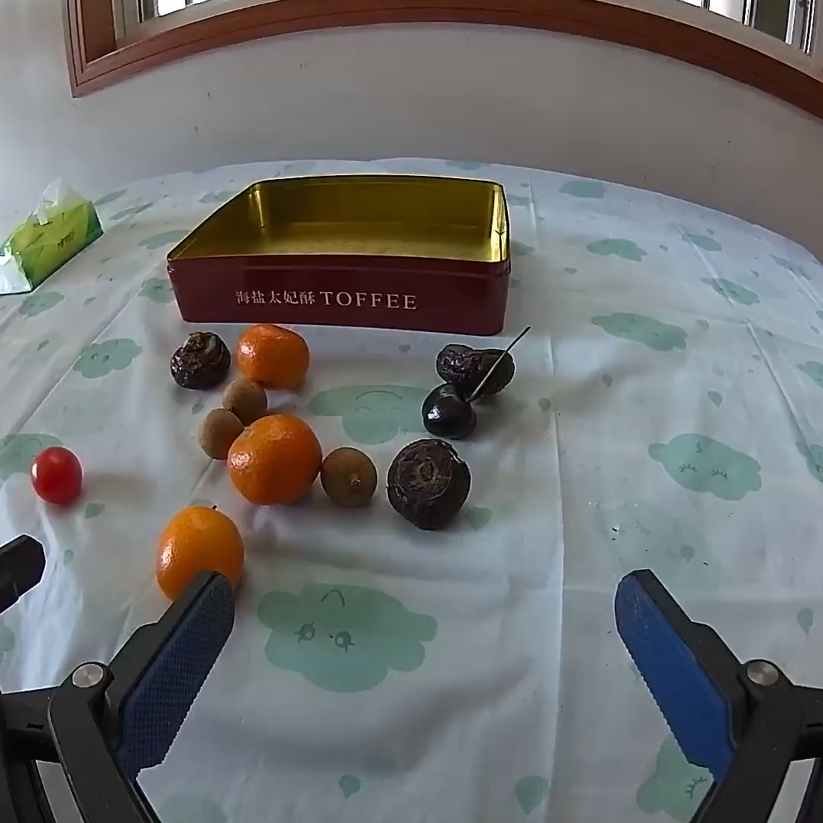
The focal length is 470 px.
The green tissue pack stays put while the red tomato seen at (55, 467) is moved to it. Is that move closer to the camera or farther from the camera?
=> farther
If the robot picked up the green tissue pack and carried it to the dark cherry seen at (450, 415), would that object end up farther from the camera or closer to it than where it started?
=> closer
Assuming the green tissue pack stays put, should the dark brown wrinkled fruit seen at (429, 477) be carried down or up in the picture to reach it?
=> up
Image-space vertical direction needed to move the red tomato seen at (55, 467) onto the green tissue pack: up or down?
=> up
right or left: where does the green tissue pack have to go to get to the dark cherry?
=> right
